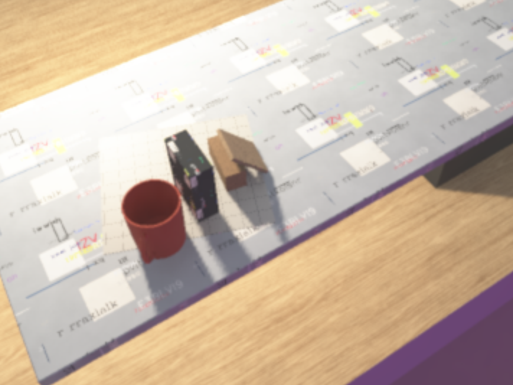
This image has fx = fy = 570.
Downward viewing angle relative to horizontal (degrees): 53
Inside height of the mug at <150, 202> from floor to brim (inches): 4
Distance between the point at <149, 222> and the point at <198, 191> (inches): 5
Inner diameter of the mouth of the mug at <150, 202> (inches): 3
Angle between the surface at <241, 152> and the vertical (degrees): 44
